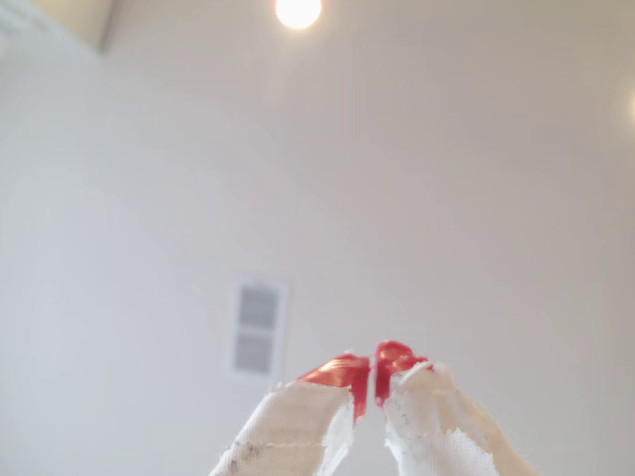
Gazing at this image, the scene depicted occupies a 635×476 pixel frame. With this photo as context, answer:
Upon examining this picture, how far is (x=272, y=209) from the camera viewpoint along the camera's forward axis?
5.591 feet

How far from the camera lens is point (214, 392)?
1690 millimetres

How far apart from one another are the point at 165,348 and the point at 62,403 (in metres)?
0.509

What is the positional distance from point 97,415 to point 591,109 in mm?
2055

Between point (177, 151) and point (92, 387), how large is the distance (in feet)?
2.891

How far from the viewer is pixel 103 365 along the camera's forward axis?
67.78 inches

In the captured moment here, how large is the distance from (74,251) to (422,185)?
1.200m

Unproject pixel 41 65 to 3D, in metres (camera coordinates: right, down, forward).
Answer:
(-1.092, -0.689, 1.776)

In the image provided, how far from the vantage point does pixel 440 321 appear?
1.645 meters

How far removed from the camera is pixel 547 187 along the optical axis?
5.356ft

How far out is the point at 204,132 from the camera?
1726 millimetres

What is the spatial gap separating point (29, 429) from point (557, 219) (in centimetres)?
209.3

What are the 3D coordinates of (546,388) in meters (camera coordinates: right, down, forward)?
(0.755, 0.497, 1.599)

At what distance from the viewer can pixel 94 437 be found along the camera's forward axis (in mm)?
1710

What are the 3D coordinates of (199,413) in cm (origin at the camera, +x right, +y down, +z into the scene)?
(-39.0, 57.9, 168.8)

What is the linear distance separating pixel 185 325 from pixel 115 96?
0.842m

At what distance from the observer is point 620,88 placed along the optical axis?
1.616m

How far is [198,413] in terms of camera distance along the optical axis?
1.689 meters
